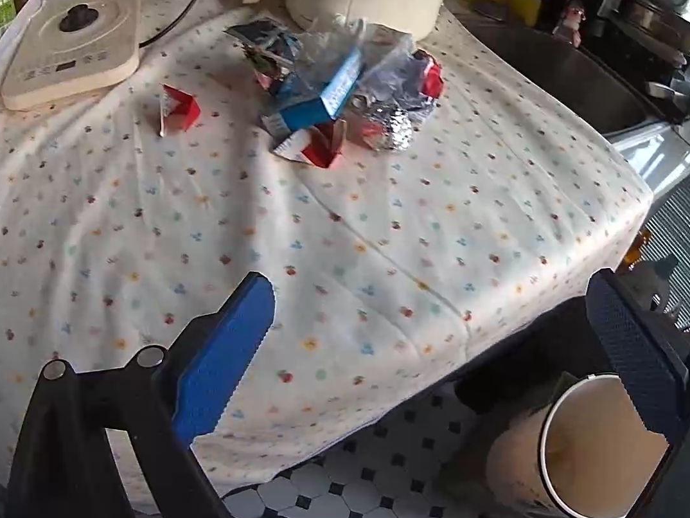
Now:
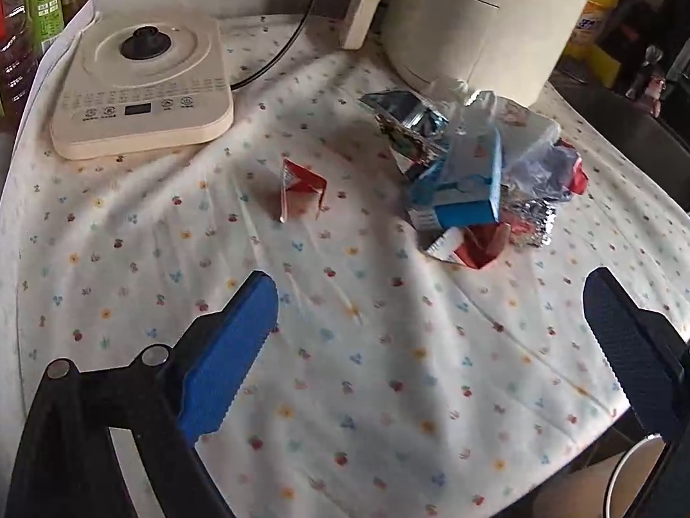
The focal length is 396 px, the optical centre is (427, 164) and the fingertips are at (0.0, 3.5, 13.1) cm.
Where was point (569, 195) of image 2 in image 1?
[429, 102]
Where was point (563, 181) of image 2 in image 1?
[418, 87]
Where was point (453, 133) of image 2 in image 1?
[323, 58]
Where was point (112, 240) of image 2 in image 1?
[39, 163]
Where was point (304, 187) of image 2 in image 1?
[183, 108]
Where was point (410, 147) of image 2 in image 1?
[267, 66]
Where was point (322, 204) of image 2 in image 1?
[197, 121]
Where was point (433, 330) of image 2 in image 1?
[266, 214]
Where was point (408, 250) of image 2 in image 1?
[258, 151]
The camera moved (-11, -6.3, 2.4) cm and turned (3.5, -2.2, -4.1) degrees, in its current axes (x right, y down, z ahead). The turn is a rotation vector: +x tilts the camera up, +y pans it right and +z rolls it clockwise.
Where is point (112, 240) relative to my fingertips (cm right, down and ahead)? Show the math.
Match in image 1: (39, 163)
Lens distortion: too large to triangulate
Estimated depth ≈ 20.0 cm
Right of the camera ≈ -21.3 cm
Down from the camera ≈ 5.1 cm
From the fingertips = (right, down, depth) − fingertips = (-21.3, 5.1, 20.0) − (0.0, 3.5, 13.1) = (-21.3, 1.6, 6.9) cm
Between the fingers? no
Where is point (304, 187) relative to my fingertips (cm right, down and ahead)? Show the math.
Match in image 1: (183, 108)
Lens distortion: too large to triangulate
Estimated depth ≈ 28.0 cm
Right of the camera ≈ -9.0 cm
Down from the camera ≈ 1.7 cm
From the fingertips = (right, down, depth) − fingertips = (-9.0, 1.7, 28.0) − (0.0, 3.5, 13.1) = (-9.0, -1.8, 14.9) cm
Between the fingers? no
